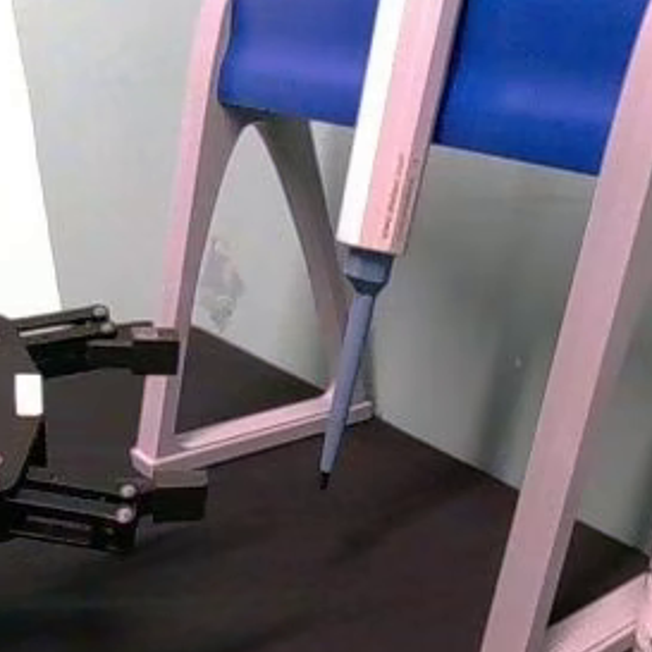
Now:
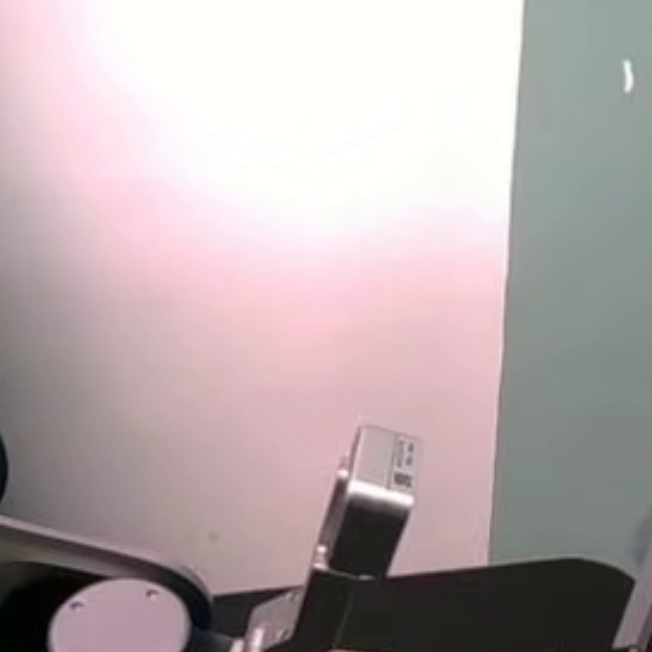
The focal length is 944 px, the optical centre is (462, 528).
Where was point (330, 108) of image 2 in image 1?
out of view
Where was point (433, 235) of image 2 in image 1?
out of view
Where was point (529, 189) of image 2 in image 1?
out of view
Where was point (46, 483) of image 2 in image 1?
out of view
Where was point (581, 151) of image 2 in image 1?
out of view
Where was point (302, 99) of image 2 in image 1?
out of view
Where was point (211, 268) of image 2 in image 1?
out of view
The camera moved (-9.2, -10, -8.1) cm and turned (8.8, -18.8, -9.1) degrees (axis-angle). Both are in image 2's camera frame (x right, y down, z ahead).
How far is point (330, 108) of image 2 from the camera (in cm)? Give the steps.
In image 1: out of view, so can't triangulate
Depth ≈ 96.4 cm
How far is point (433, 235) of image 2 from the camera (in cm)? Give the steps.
In image 1: out of view, so can't triangulate
Depth ≈ 105.4 cm
